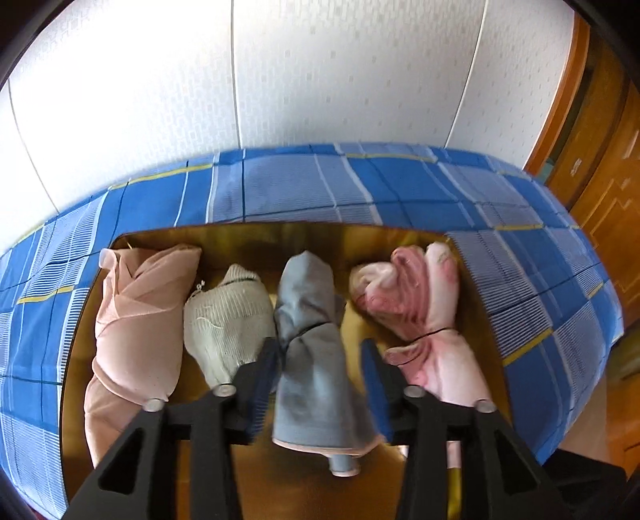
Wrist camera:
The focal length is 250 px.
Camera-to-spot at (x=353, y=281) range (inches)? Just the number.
7.7
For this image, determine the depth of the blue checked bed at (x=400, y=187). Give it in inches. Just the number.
12.0
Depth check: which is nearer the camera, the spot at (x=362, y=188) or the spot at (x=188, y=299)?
spot at (x=188, y=299)
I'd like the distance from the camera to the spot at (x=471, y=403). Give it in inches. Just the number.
4.1
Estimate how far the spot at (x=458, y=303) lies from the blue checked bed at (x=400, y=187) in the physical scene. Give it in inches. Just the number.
7.7
